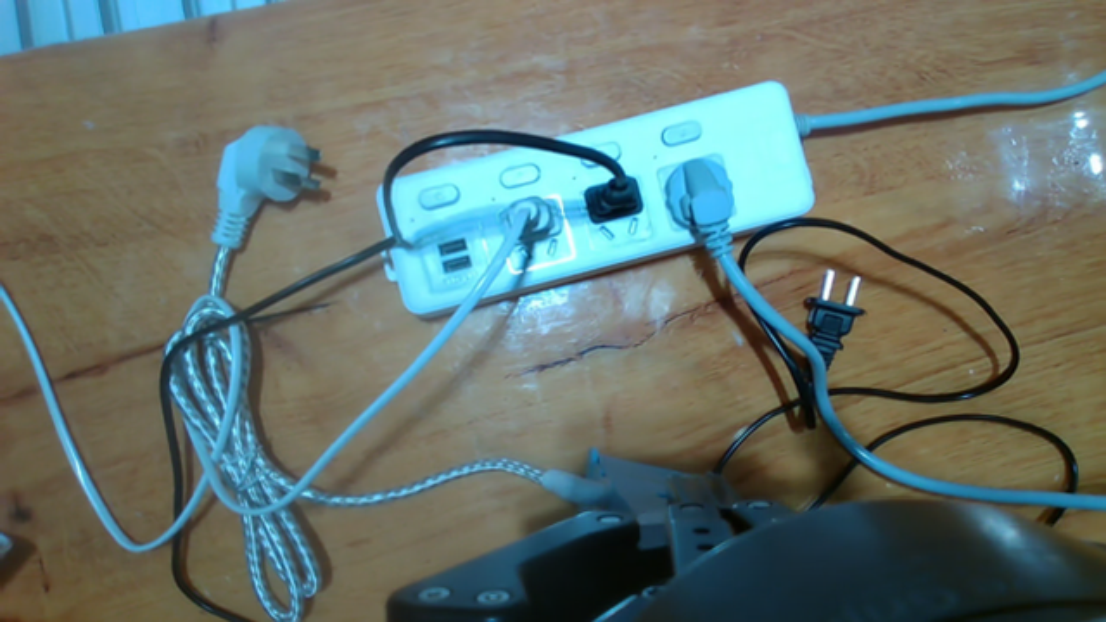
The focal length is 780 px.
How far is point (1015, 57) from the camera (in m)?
0.43
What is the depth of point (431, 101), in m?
0.42
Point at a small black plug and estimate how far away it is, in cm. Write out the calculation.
Position in the image: (832, 317)
Endpoints: (807, 300), (851, 327)
Span in the image = sqrt((851 - 807)^2 + (327 - 300)^2) = 52 px
True span ≈ 2.6 cm
Depth = focal length * true span / span in the image = 780 * 2.6 / 52 = 39.0 cm
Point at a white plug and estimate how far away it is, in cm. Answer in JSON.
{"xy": [270, 158], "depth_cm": 39.3}
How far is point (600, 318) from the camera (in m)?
0.42
